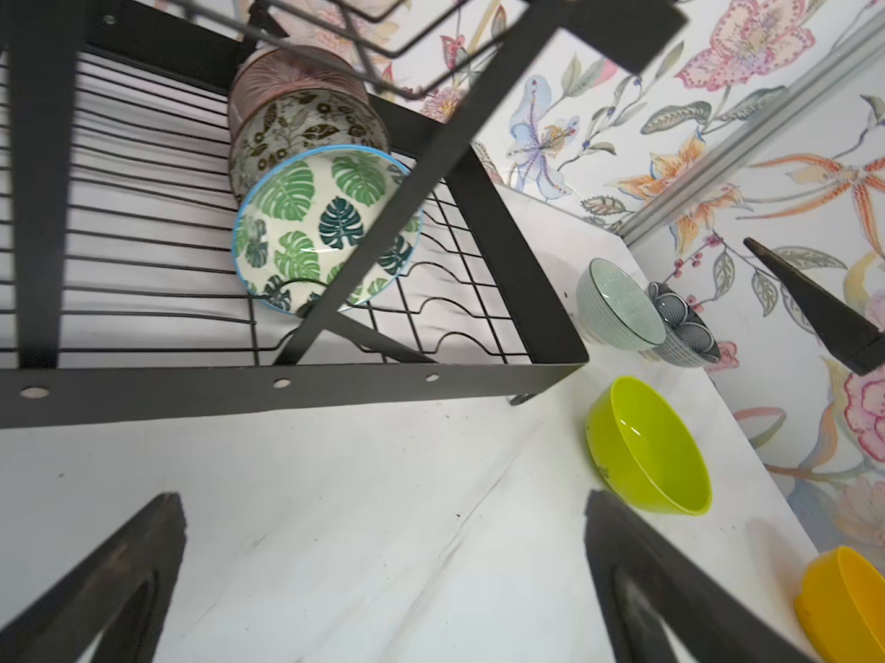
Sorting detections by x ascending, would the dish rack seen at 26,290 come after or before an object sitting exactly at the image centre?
before
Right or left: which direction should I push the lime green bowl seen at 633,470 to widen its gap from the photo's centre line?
right
